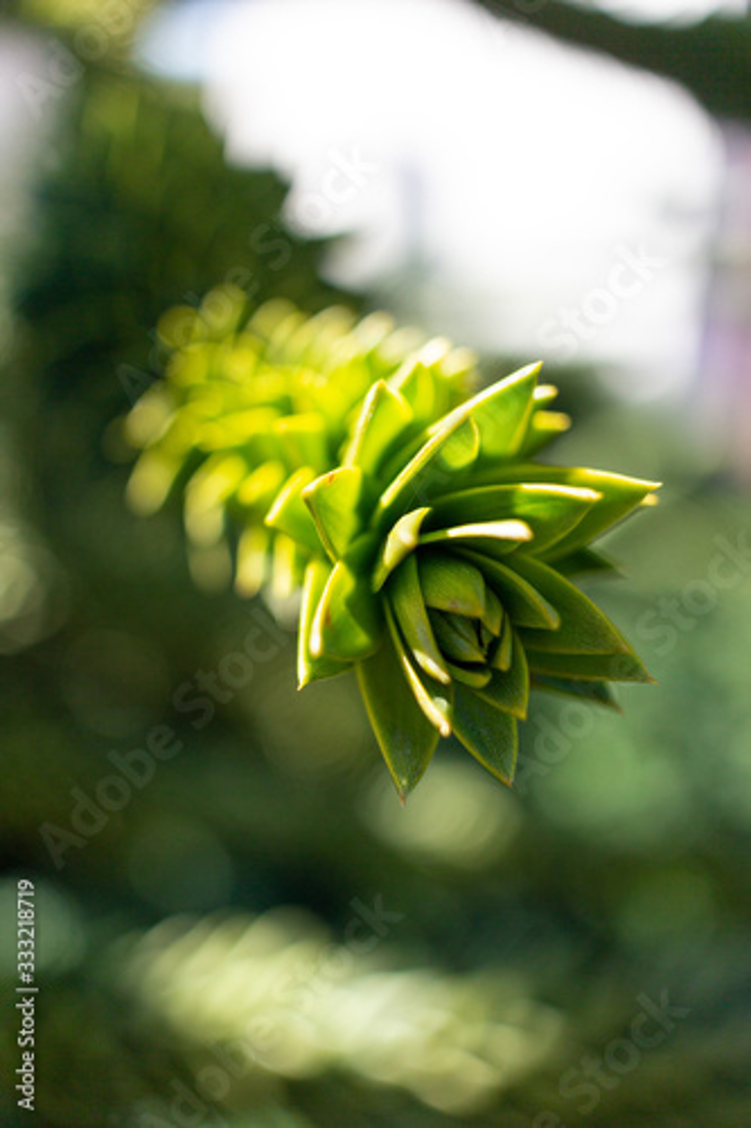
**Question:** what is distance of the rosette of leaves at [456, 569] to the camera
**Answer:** about 7.4 inches

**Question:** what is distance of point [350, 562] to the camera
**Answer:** about 7.5 inches

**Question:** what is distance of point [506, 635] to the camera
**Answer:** about 7.2 inches

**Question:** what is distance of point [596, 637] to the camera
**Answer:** about 7.1 inches

